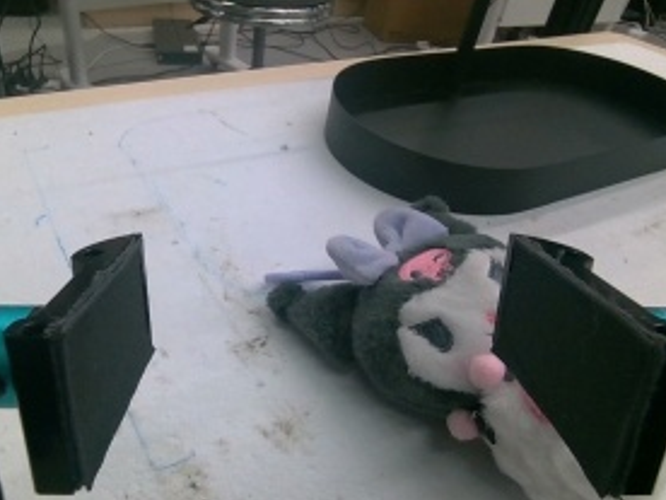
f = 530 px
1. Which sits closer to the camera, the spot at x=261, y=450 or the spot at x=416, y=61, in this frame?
spot at x=261, y=450
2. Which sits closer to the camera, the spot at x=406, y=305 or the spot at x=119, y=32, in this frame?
spot at x=406, y=305
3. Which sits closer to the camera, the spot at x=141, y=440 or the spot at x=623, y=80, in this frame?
spot at x=141, y=440
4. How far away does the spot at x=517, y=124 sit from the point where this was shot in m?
0.410
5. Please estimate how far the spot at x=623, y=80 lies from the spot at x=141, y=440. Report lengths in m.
0.469
